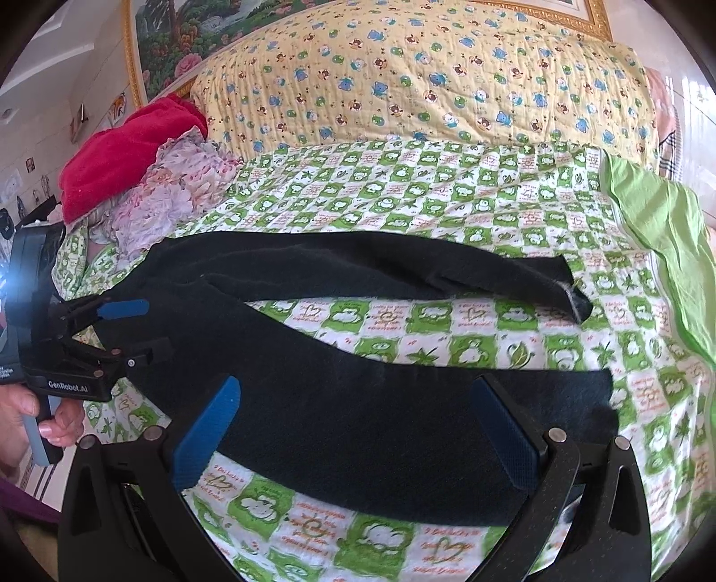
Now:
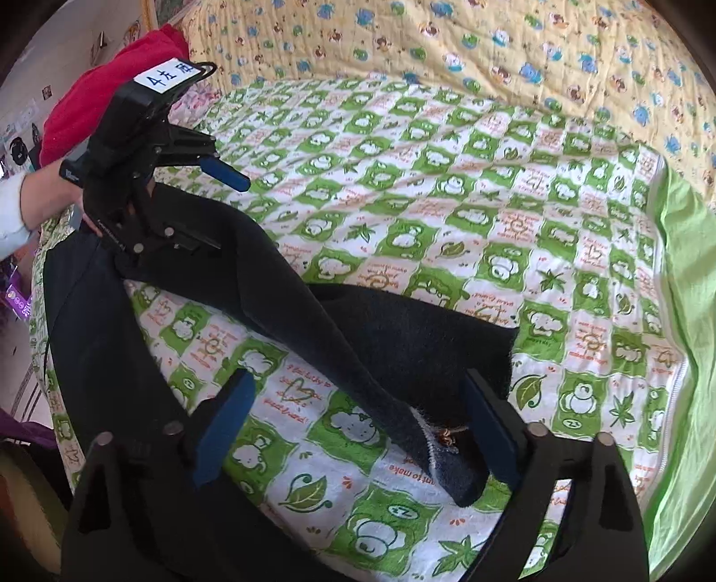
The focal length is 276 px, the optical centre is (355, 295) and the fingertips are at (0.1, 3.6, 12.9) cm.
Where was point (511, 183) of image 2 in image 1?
[515, 197]
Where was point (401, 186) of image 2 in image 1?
[451, 211]
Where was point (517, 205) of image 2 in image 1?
[525, 208]
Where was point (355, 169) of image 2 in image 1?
[414, 205]
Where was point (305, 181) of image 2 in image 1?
[383, 216]
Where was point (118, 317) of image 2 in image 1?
[264, 326]
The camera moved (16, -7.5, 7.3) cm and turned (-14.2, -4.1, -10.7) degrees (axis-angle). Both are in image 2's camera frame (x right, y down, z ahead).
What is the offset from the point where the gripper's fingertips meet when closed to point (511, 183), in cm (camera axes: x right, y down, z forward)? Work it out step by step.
Match in image 1: (515, 197)
Lens distortion: too large to triangulate
Depth by eye ~ 24.5 cm
Right of the camera ~ 16.8 cm
Down from the camera ~ -12.1 cm
From the fingertips = (right, down, depth) - fingertips = (16.8, -12.1, 24.5) - (0.1, 3.6, 12.9) = (16.7, -15.7, 11.6) cm
Between the fingers? no
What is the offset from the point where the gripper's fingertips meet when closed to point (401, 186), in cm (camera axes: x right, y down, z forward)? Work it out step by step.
Match in image 1: (451, 211)
Lens distortion: too large to triangulate
Depth by eye ~ 27.5 cm
Right of the camera ~ 4.9 cm
Down from the camera ~ -11.6 cm
From the fingertips = (right, down, depth) - fingertips = (4.9, -11.6, 27.5) - (0.1, 3.6, 12.9) = (4.8, -15.2, 14.6) cm
Between the fingers? no
